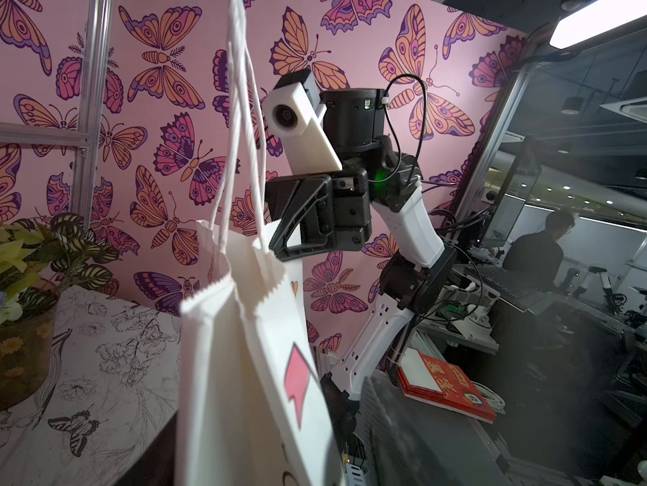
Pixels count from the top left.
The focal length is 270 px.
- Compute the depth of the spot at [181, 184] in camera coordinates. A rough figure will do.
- 71 cm.
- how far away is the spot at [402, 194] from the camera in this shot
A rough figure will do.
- 36 cm.
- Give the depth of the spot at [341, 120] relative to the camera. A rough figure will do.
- 29 cm.
